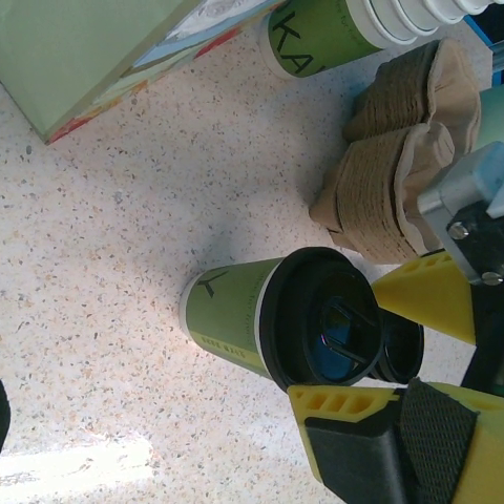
**Question:** 80 mm forward along the gripper axis — would that still leave it short of the cup at column 225, row 320?
**Answer:** yes

**Question:** So is the cup at column 225, row 320 left of the fingers, or right of them?
**Answer:** right

**Question:** tool tip to the lid at column 324, row 331, distance please
Use mm. Leave out the unit.
**Answer:** 142

